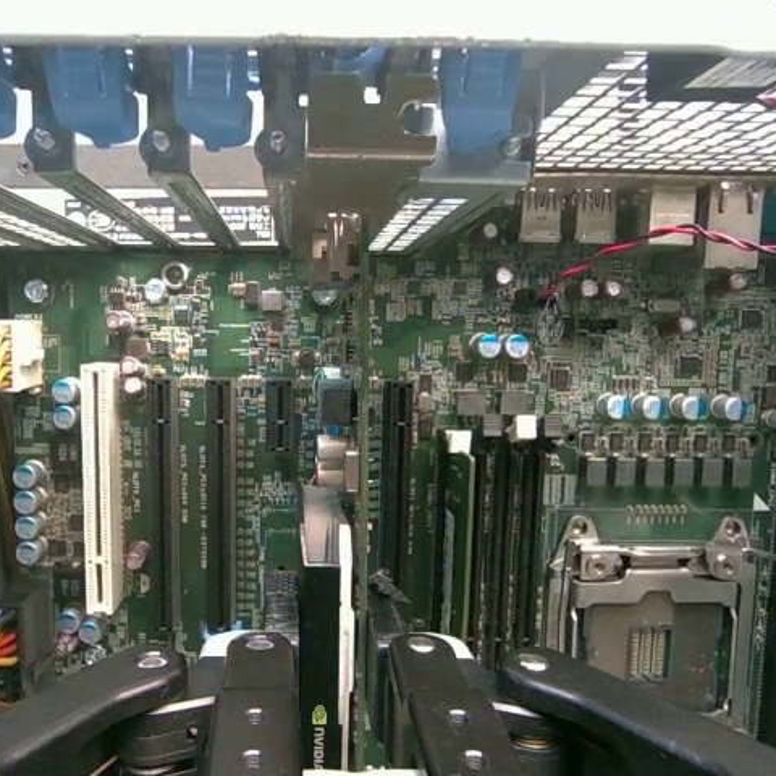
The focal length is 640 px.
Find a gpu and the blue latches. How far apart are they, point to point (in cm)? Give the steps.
Gpu: at (325, 639), depth ≈ 12.1 cm
Blue latches: at (91, 81), depth ≈ 9.4 cm
Gap in the image plane ≈ 10.0 cm
Depth gap = 12.1 - 9.4 = 2.7 cm
Total distance = sqrt(gap in the image plane^2 + depth gap^2) = sqrt(10.0^2 + 2.7^2) = 10.4 cm
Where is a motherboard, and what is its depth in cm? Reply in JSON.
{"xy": [236, 324], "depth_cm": 22.2}
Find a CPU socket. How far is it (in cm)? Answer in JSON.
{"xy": [650, 623], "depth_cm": 23.0}
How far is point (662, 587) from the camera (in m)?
0.226
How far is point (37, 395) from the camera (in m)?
0.223
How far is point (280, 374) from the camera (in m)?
0.224
